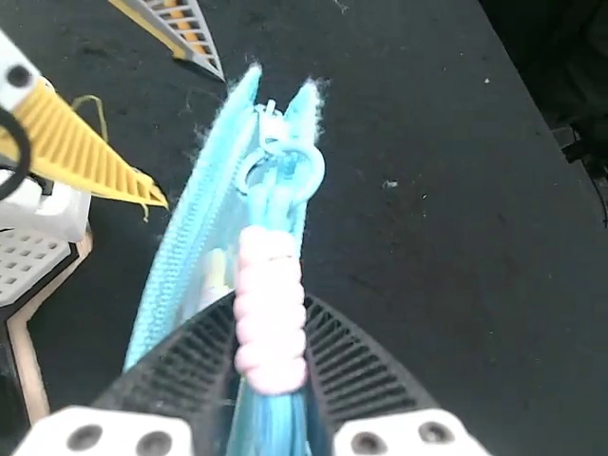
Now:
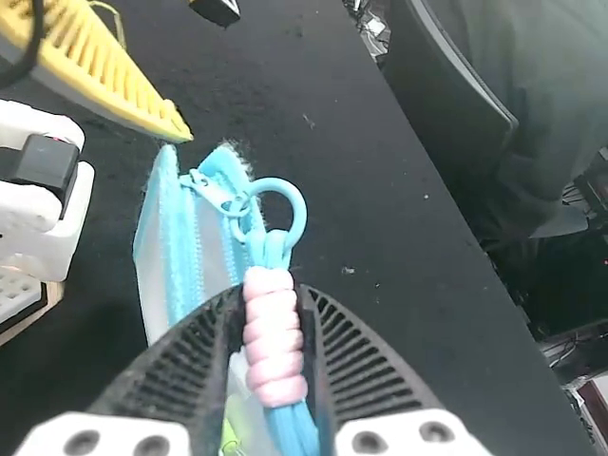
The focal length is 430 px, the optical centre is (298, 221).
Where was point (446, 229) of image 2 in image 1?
[511, 119]
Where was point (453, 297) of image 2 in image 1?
[515, 200]
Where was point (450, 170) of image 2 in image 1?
[524, 34]
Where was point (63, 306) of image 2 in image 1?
[95, 256]
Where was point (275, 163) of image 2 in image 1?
[302, 66]
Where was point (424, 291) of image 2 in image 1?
[480, 197]
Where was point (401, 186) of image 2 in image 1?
[456, 72]
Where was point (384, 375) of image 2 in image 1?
on the gripper
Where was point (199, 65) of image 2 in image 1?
out of view
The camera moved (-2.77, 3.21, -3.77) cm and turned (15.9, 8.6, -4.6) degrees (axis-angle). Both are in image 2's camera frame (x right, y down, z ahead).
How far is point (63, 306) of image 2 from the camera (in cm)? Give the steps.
Match in image 1: (95, 256)
Lens distortion: small
With the camera's turn undone = (95, 256) rotated by (-15.9, -8.6, 4.6) degrees = (-15, 369)
Shift in x = -15 − 63 = -78 px
Pixels from centre = -15 − 298 = -313 px
Depth = (focal length × move right − pixels from centre × move ahead) ÷ shift = (430 × (-2.77) − (-313) × (-3.77)) ÷ (-78) = (-1191.1 − 1180.01) ÷ (-78) = -2371.11 ÷ (-78) = 30.4 cm
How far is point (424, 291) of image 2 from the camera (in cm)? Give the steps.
Match in image 1: (480, 197)
Lens distortion: small
With the camera's turn undone = (480, 197) rotated by (-15.9, -8.6, 4.6) degrees = (408, 328)
Shift in y = 328 − 291 = 37 px
Pixels from centre = 328 − 221 = 107 px
Depth = (focal length × move down − pixels from centre × move ahead) ÷ shift = (430 × 3.21 − 107 × (-3.77)) ÷ 37 = (1380.3 − (-403.39)) ÷ 37 = 1783.69 ÷ 37 = 48.2 cm
